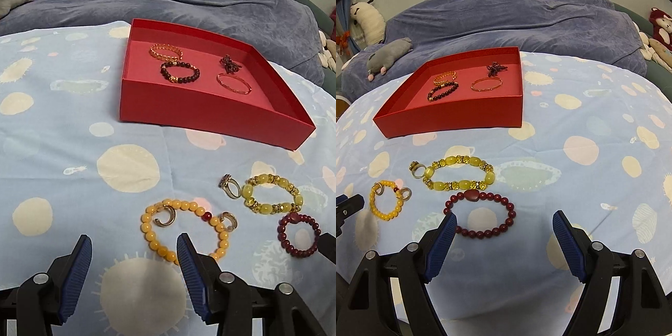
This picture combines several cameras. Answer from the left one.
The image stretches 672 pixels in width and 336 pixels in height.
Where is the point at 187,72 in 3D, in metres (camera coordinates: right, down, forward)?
(0.034, -0.146, 0.298)

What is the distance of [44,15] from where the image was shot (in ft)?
1.900

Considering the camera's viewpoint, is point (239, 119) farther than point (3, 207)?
Yes

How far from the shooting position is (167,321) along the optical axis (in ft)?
0.376

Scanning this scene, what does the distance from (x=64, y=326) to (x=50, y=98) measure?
230mm

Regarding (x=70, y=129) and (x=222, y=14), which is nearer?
(x=70, y=129)

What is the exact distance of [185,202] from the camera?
0.166m

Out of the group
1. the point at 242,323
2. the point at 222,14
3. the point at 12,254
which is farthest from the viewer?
the point at 222,14

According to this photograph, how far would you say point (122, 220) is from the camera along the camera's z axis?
14.9cm

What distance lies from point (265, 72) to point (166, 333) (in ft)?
1.288

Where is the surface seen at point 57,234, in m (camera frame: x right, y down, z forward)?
(-0.079, 0.048, 0.130)

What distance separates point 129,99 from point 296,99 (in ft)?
0.777

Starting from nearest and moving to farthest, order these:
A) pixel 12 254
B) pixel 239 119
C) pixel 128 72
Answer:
1. pixel 12 254
2. pixel 239 119
3. pixel 128 72

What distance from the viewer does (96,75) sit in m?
0.248

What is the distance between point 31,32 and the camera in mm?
331

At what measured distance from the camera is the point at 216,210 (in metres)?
0.173

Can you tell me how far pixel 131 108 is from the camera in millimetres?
191

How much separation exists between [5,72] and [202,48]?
35.2cm

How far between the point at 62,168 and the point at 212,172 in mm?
136

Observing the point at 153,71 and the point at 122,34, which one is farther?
the point at 122,34

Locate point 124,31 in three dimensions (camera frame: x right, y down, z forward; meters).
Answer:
(-0.077, -0.285, 0.358)

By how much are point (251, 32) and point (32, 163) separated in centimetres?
109.5

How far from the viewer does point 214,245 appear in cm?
15.5
